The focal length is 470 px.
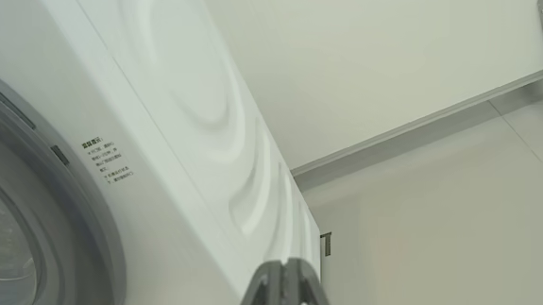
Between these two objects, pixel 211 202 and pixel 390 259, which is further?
pixel 390 259

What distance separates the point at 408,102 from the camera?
1.076 meters

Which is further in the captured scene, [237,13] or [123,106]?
[237,13]

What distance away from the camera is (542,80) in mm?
1148

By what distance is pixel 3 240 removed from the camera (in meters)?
0.550

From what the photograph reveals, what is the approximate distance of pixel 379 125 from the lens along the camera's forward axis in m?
1.101

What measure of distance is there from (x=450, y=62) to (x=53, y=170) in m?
0.881

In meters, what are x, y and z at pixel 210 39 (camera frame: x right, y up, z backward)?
(-0.088, 0.163, -0.708)

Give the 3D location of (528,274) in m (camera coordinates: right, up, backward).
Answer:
(0.381, -0.179, -0.656)

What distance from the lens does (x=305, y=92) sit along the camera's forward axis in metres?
1.074

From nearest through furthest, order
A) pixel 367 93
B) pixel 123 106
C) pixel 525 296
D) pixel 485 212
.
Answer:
pixel 123 106
pixel 525 296
pixel 485 212
pixel 367 93

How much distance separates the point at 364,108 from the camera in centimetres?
108.5

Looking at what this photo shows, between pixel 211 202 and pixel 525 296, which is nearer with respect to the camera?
pixel 211 202

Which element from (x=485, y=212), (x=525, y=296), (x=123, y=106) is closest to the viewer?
(x=123, y=106)

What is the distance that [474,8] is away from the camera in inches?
38.99

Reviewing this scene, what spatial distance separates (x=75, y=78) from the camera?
0.408 meters

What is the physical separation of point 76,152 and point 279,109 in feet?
2.257

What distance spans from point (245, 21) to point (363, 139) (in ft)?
1.238

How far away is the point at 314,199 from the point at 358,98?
0.269 meters

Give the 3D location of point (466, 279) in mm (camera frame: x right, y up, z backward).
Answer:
(308, -199, -704)

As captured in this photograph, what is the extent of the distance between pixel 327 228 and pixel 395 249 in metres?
0.204

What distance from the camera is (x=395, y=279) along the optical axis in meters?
0.777

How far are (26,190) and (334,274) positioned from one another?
585 mm
